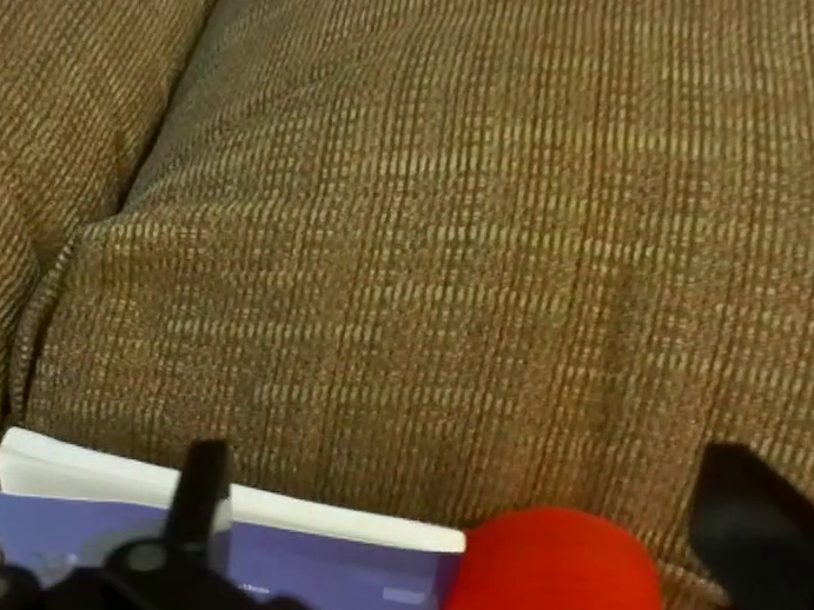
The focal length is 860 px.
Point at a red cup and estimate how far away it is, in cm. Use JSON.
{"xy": [551, 588], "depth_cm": 26.8}
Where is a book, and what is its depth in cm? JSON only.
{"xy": [350, 569], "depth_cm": 28.3}
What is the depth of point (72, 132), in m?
0.377
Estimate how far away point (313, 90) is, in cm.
34.0
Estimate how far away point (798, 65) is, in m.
0.320
